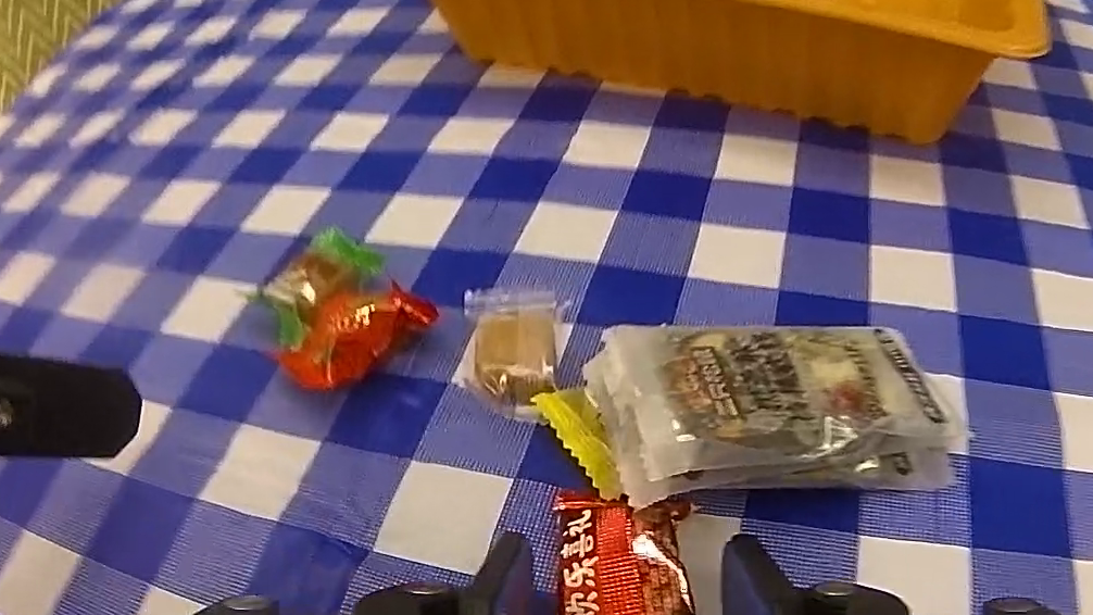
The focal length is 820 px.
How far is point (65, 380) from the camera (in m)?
0.12
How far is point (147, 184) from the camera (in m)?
0.31
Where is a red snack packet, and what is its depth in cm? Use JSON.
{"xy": [620, 590], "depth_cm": 15.9}
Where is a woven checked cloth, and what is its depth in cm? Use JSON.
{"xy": [1062, 281], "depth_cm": 23.9}
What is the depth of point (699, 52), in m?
0.30
